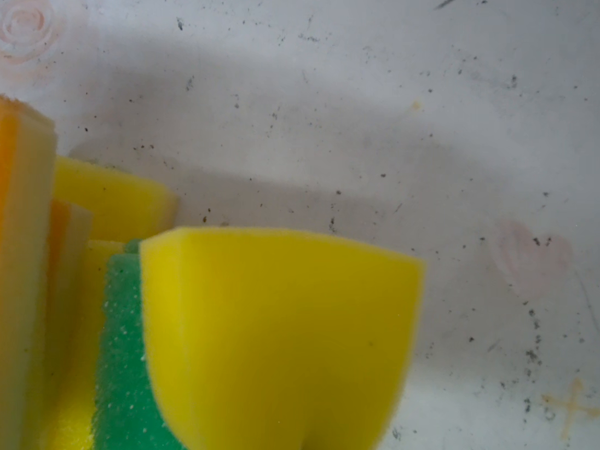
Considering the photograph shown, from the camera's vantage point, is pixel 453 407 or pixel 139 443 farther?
pixel 453 407

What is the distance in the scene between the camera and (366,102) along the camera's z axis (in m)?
0.194

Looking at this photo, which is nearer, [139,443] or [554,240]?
[139,443]

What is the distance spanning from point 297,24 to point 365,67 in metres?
0.041

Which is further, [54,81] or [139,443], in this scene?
[54,81]

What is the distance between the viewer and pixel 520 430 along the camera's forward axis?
0.177m

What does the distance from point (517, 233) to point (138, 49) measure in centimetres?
21.1

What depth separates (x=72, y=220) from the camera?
12.6 centimetres

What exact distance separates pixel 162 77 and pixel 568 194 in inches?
8.22

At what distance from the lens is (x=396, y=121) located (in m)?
0.193

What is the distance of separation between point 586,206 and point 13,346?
0.234 metres

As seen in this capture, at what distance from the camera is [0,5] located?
198 millimetres

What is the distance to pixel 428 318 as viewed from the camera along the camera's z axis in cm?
18.2

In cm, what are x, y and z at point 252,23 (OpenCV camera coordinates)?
(-2.6, -9.7, 19.8)

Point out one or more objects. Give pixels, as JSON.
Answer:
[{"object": "pinched yellow sponge", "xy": [282, 344]}]

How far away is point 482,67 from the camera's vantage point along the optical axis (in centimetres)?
19.6

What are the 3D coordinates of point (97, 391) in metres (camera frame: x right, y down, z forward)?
(-0.068, 0.052, 0.115)

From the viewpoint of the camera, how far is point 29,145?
88mm
